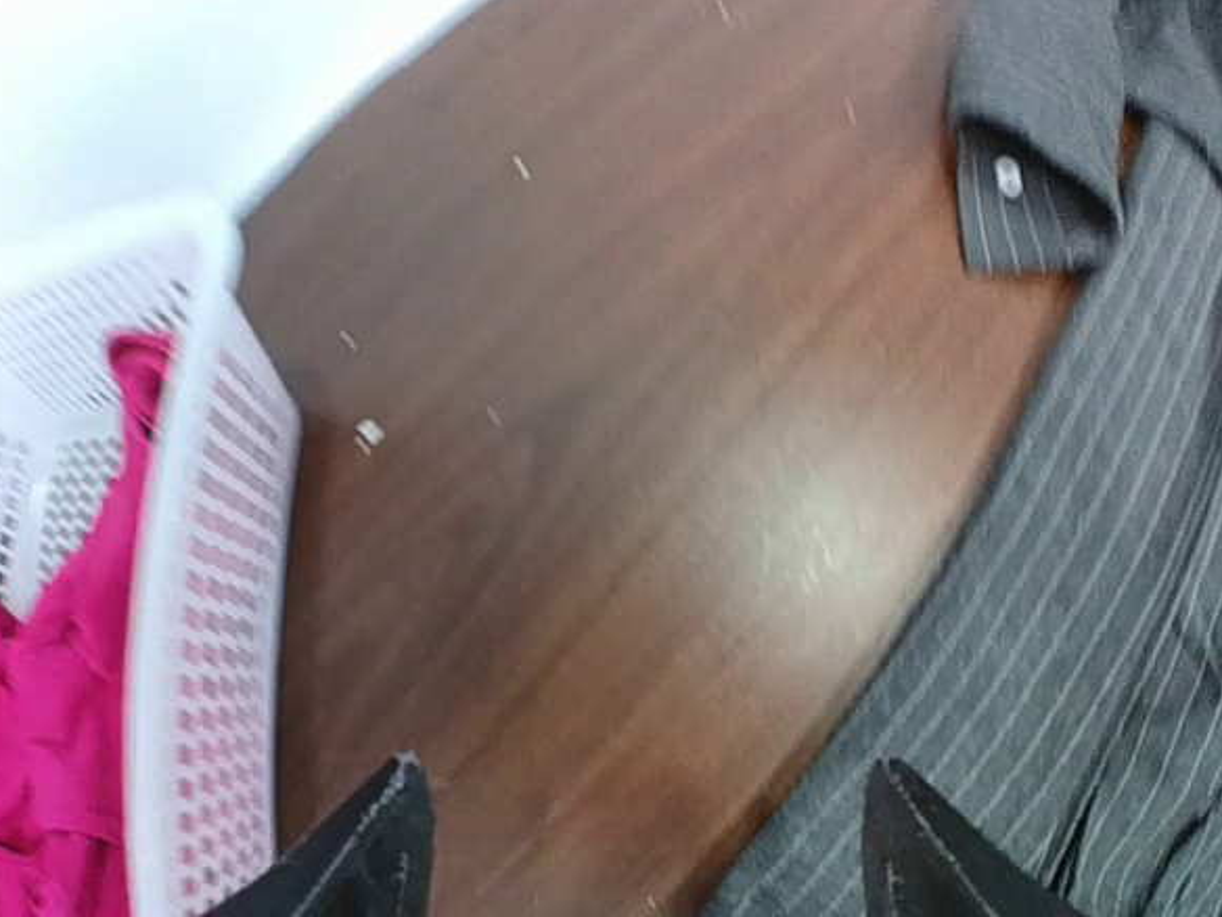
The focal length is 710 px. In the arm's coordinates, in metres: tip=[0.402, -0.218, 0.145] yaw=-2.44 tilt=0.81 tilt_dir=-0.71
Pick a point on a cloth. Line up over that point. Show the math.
Cloth: pixel (1084, 681)
Going straight down, the gripper lands at: (712, 743)
Gap right in the image ≈ 0.127 m
Gap up in the image ≈ 0.011 m
Image right, in the arm's axes = (cos(yaw), sin(yaw)) = (cos(-2.44), sin(-2.44)) = (-0.764, -0.645)
Image up, in the arm's axes = (-sin(yaw), cos(yaw)) = (0.645, -0.764)
Move = gap right * image right + gap up * image up = 0.127 * (-0.764, -0.645) + 0.011 * (0.645, -0.764) = (-0.090, -0.090) m
Goal = tip + move = (0.402, -0.218) + (-0.090, -0.090) = (0.312, -0.308) m
Distance to move = sqrt((-0.090)^2 + (-0.090)^2) = 0.127 m
Lined up before the move (within 0.02 m)? 0.127 >= 0.02, so no
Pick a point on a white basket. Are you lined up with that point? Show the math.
White basket: pixel (38, 310)
Going straight down, the gripper lands at: (712, 743)
Gap right in the image ≈ -0.278 m
Gap up in the image ≈ 0.147 m
Image right, in the arm's axes = (cos(yaw), sin(yaw)) = (cos(-2.44), sin(-2.44)) = (-0.764, -0.645)
Image up, in the arm's axes = (-sin(yaw), cos(yaw)) = (0.645, -0.764)
Move = gap right * image right + gap up * image up = -0.278 * (-0.764, -0.645) + 0.147 * (0.645, -0.764) = (0.307, 0.067) m
Goal = tip + move = (0.402, -0.218) + (0.307, 0.067) = (0.709, -0.151) m
Distance to move = sqrt(0.307^2 + 0.067^2) = 0.314 m
Lined up (within 0.02 m)? 0.314 >= 0.02, so no
